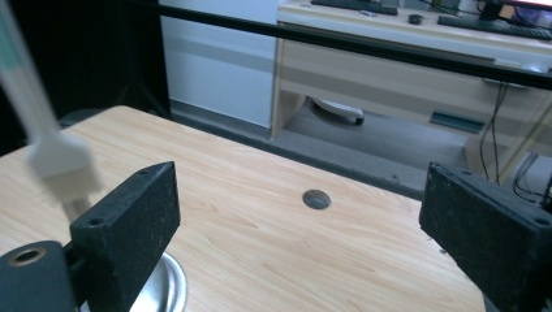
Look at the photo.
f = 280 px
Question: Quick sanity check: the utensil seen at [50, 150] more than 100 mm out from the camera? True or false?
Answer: true

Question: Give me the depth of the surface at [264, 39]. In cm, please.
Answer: 142.6 cm

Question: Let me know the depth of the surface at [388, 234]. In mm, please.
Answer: 440 mm

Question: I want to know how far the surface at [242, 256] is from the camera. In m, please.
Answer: 0.388 m

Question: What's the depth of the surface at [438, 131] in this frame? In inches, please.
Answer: 77.9 in

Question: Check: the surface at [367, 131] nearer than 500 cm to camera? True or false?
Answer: true

